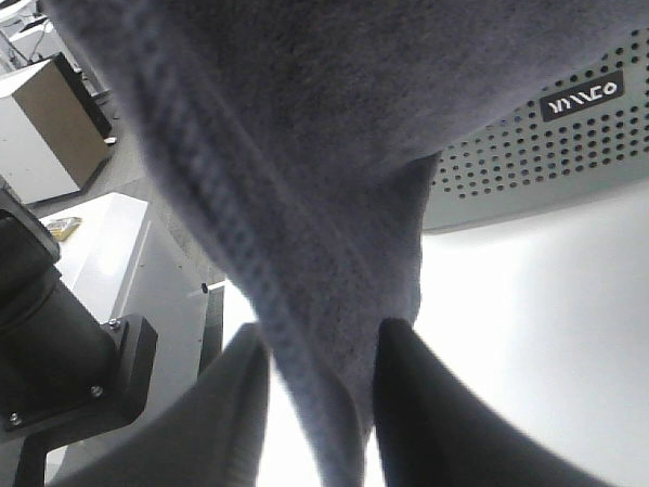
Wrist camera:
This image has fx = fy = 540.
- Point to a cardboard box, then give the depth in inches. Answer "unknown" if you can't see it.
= x=39, y=128, 93.8 inches
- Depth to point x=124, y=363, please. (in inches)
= 17.3
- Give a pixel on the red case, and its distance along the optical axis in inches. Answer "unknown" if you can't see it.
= unknown
